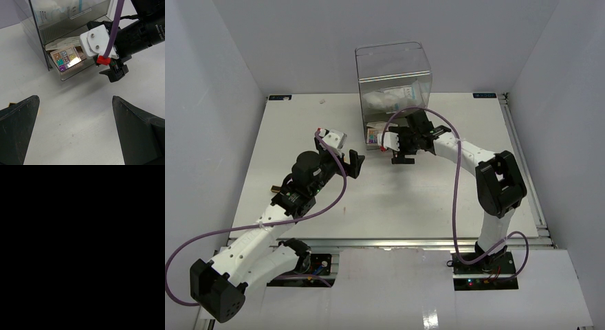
Tell me how far into the scene the spot at pixel (120, 44) sits, measured from the camera. (Unit: centimeters)
Its depth is about 26.4 centimetres.
Is the spot at pixel (150, 129) further away from the camera than the makeup @ (64, 56)? Write 1 for yes and 0 for no.
0
Depth ordering question: the spot at pixel (24, 110) in front of the spot at pixel (156, 5) relative to the camera? Write 1 for yes and 0 for no.
1
Determine whether the spot at pixel (78, 128) is positioned at a distance of less than 70 centimetres from the camera. Write 1 for yes and 0 for no.
1
How far is the spot at pixel (60, 132) from me, looking through this camera, in centimeters?
It's about 35.3 centimetres away.
the depth at the spot at pixel (6, 98), in centimeters?
The depth is 39.0 centimetres.
What distance is there between the spot at pixel (24, 110) and the makeup @ (64, 56), in centimeters?
Approximately 28.1 centimetres.
what's the real distance the spot at pixel (150, 129) to the spot at pixel (78, 128)
(Unit: centimeters)
Estimated: 31.1 centimetres.
